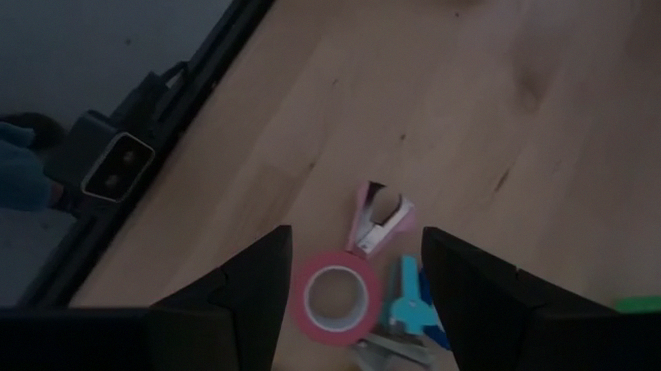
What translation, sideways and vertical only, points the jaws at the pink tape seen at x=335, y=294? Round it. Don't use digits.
left one centimetre and down eleven centimetres
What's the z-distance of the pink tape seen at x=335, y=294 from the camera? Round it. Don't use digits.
twenty-five centimetres
